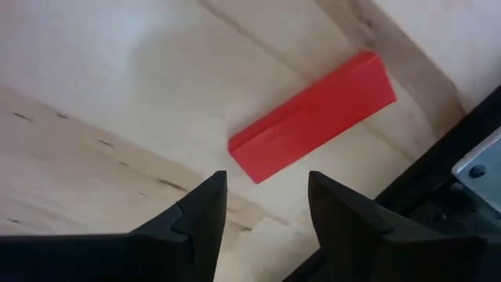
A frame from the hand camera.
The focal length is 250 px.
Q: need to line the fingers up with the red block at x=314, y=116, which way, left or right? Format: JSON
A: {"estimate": "right"}
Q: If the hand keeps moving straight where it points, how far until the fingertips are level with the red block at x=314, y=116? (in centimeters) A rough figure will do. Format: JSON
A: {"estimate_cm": 4}
